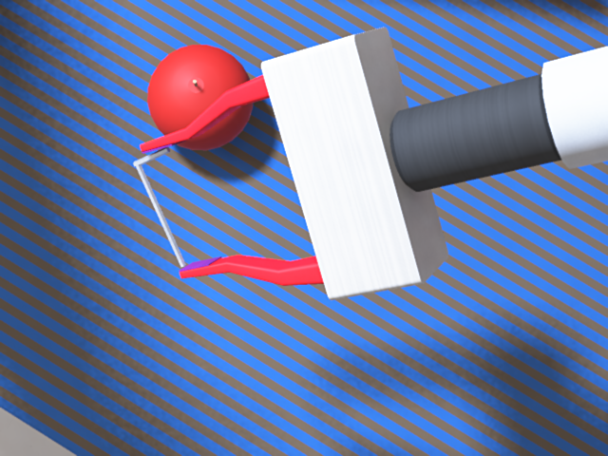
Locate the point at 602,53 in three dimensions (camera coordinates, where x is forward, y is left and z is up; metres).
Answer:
(0.465, -0.129, 0.075)

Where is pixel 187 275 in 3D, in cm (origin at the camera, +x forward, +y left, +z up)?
(57.5, 6.2, -2.6)

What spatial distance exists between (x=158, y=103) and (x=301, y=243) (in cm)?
15.0

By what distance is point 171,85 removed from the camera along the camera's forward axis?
749 mm

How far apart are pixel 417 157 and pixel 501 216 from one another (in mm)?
326

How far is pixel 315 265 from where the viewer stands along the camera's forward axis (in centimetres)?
54.2

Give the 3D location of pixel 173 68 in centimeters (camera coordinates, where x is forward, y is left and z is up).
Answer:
(75.3, 9.2, 11.2)

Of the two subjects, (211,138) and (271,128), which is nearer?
(211,138)

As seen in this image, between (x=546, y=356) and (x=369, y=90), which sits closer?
(x=369, y=90)

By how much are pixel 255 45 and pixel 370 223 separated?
0.351 metres

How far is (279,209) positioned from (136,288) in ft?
0.400

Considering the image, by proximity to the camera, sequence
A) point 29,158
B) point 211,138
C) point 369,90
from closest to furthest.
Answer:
point 369,90, point 211,138, point 29,158

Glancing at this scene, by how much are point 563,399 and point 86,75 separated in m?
0.433

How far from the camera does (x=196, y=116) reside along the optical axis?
0.749 metres

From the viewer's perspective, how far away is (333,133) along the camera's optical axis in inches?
19.84

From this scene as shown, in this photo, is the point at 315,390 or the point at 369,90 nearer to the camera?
the point at 369,90

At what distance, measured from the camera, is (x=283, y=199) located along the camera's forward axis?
0.808 metres

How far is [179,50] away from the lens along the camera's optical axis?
2.511 ft

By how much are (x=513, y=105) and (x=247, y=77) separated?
32.9 cm

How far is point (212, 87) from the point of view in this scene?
74.8cm

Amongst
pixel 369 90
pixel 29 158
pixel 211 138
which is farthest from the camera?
pixel 29 158

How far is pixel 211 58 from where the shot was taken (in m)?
0.755

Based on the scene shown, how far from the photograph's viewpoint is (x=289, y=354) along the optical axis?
794 mm
